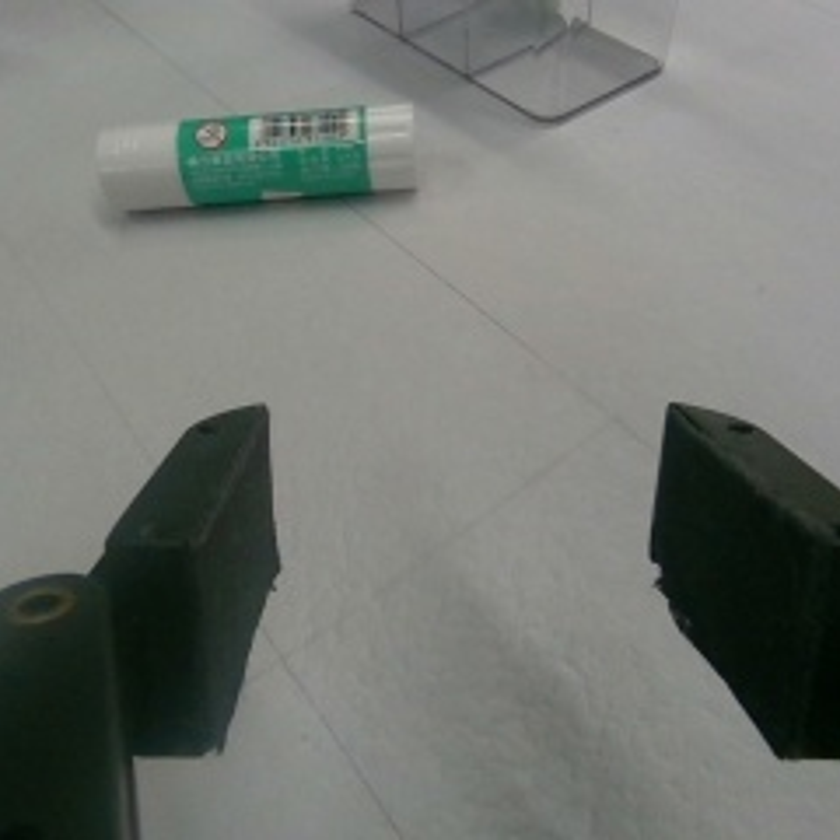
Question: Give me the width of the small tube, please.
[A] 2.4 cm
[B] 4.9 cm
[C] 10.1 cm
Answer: [A]

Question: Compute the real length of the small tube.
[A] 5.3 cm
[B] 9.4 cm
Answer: [B]

